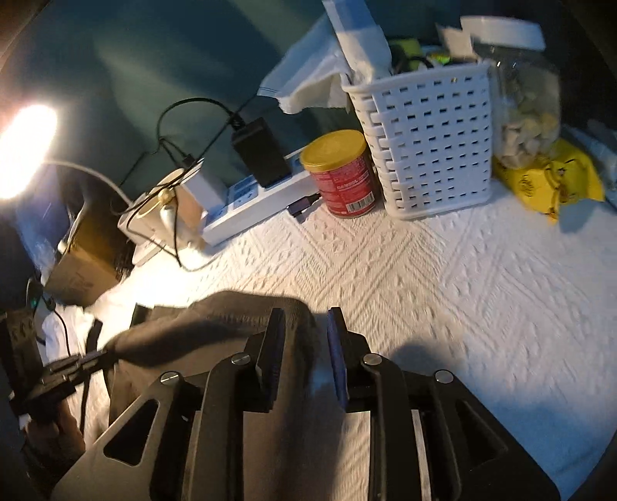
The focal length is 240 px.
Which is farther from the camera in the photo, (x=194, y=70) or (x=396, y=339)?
(x=194, y=70)

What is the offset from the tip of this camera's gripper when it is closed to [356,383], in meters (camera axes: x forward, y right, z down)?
(-0.056, 0.017, 0.006)

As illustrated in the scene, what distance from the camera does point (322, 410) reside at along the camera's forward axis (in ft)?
0.420

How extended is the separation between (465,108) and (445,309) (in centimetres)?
12.6

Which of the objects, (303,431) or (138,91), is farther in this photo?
(138,91)

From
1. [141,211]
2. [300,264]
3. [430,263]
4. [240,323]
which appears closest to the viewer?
[430,263]

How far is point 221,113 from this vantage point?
0.669 feet

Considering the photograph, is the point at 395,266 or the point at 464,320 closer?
the point at 464,320

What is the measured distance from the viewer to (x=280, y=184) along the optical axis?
0.246 m

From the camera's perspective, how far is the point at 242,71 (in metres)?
0.167

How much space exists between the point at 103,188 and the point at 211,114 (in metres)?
0.291

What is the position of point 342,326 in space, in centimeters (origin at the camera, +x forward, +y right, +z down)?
(10.1, 1.7, 2.9)

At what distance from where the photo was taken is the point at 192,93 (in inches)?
7.20

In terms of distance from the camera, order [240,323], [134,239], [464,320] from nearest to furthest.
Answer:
[464,320], [240,323], [134,239]

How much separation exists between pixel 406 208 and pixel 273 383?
0.154 metres

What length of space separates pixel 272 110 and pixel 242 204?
0.353 feet

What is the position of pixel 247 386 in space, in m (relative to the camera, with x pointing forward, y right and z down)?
(0.073, -0.019, 0.044)

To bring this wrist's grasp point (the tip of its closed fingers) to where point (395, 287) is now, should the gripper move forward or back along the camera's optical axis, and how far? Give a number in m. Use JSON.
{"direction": "forward", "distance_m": 0.025}

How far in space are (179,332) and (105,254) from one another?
312 millimetres

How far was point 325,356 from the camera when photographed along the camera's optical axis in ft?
0.490

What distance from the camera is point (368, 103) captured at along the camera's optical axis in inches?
4.35

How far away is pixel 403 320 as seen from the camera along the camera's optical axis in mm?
139

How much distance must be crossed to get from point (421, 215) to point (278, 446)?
0.634 ft

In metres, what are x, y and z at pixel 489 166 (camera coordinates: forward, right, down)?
(0.127, 0.136, -0.069)

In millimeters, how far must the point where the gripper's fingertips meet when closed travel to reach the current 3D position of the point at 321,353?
36

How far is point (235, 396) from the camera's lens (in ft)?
0.204

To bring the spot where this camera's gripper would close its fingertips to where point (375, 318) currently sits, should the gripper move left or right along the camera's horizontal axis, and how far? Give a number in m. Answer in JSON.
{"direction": "right", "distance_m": 0.046}
